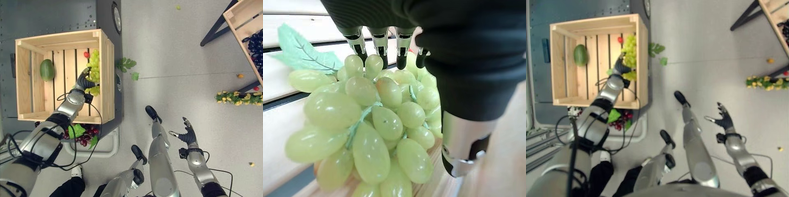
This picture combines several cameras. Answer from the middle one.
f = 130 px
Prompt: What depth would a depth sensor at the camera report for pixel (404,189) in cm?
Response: 9.8

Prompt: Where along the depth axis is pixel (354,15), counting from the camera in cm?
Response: 7.2

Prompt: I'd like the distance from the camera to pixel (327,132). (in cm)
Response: 9.3

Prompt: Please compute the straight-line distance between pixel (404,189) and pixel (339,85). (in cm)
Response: 10.1

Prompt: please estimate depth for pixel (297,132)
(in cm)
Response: 9.1

